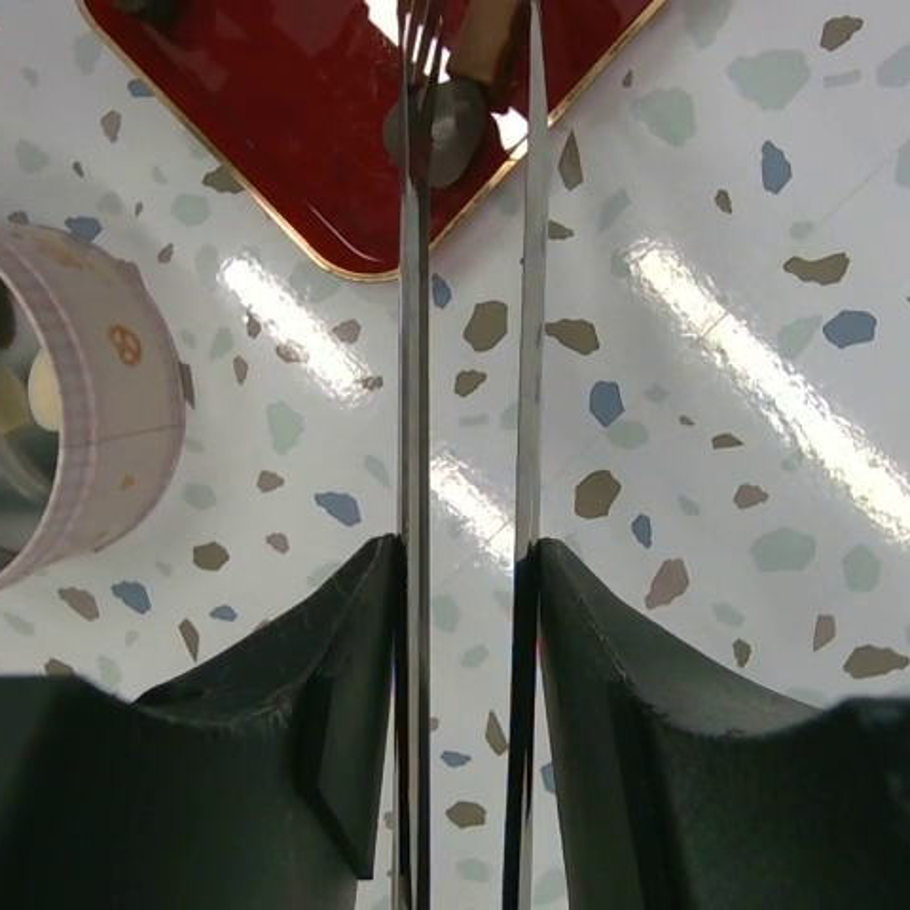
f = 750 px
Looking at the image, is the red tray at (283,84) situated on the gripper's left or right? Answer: left
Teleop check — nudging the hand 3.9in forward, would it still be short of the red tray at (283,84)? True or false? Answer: true
